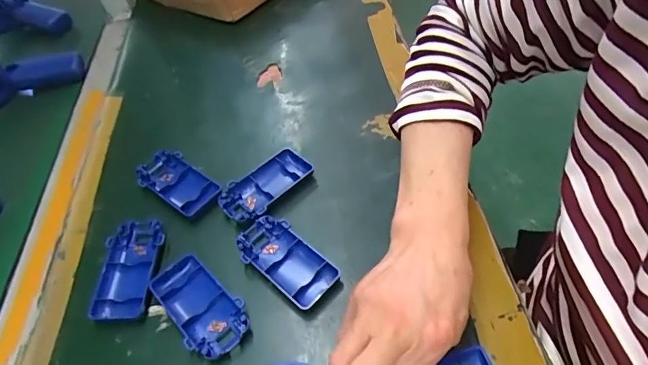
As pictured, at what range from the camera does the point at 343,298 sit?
0.361 m

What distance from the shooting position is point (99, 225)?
0.431 meters

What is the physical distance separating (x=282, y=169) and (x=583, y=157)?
27.2cm

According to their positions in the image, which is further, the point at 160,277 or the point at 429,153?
the point at 160,277

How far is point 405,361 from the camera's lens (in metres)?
0.246

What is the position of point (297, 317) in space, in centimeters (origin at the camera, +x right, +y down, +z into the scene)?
(-2.2, 10.9, 35.0)

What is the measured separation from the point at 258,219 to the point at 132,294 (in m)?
0.123

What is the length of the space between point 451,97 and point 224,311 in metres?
0.245

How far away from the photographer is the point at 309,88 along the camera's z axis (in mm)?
535

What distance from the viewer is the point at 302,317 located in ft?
1.153

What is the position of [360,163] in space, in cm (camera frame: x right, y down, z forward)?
(3.8, -1.9, 45.0)

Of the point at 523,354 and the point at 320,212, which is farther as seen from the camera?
the point at 320,212

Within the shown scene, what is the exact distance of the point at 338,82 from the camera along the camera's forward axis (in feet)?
1.769

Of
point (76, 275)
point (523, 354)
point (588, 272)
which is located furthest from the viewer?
point (76, 275)

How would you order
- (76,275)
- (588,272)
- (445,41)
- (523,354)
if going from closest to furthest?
(588,272), (523,354), (445,41), (76,275)

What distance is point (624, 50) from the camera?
0.769ft

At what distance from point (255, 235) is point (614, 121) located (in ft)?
0.931

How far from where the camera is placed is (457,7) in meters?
0.343

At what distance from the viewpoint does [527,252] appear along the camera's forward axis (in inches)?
19.51

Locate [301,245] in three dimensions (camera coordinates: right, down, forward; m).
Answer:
(-0.020, 0.056, 0.381)

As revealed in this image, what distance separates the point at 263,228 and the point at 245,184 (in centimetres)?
6.1

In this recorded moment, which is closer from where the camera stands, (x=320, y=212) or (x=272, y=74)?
(x=320, y=212)

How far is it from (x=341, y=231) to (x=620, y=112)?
0.236 meters
